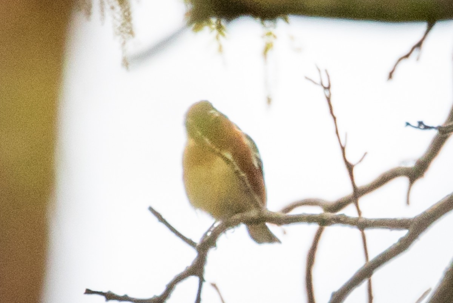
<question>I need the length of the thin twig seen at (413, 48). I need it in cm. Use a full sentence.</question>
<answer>The longest visible dimension of the thin twig seen at (413, 48) is 4.8 cm.</answer>
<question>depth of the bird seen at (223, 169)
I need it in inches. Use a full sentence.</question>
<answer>Along the camera's viewing axis, the bird seen at (223, 169) is 20.2 in out.</answer>
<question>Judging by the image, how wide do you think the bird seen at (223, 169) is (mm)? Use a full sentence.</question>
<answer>The bird seen at (223, 169) has a width of 58 mm.</answer>
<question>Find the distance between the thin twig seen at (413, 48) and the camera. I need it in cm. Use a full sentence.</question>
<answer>The distance from the camera to the thin twig seen at (413, 48) is 48.1 cm.</answer>
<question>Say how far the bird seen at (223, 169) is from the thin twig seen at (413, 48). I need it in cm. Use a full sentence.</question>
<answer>The 3D distance between the bird seen at (223, 169) and the thin twig seen at (413, 48) comes to 15.2 cm.</answer>
